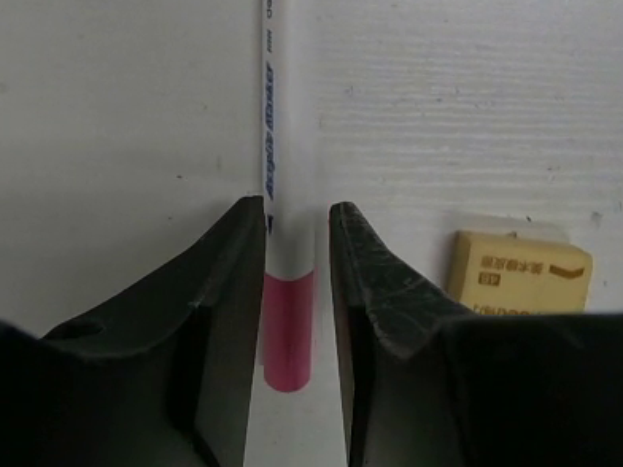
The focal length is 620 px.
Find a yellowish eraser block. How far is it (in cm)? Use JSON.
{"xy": [503, 275], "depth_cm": 15.4}
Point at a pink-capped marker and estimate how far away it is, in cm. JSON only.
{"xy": [291, 208], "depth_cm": 15.8}
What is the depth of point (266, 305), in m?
0.160
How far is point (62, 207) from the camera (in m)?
0.156
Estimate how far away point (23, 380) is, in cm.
3.8
